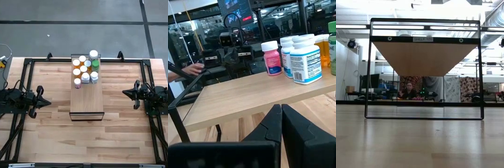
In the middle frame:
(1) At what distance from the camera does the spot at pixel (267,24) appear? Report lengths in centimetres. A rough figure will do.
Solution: 350 centimetres.
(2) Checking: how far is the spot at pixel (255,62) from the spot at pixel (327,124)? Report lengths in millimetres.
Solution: 360 millimetres.
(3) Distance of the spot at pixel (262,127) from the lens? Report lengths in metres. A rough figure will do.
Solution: 0.07 metres.
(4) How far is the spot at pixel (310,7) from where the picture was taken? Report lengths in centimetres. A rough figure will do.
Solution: 321 centimetres.
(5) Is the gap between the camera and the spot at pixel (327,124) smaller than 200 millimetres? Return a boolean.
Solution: False
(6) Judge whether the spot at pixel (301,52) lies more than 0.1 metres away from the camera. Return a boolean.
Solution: True
